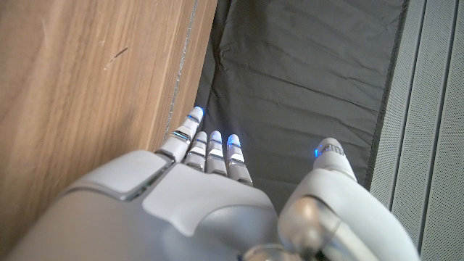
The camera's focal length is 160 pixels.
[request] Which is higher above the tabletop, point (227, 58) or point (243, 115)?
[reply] point (243, 115)
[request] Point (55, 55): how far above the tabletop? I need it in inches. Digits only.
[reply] 0.0
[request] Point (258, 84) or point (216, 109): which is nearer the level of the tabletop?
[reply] point (216, 109)
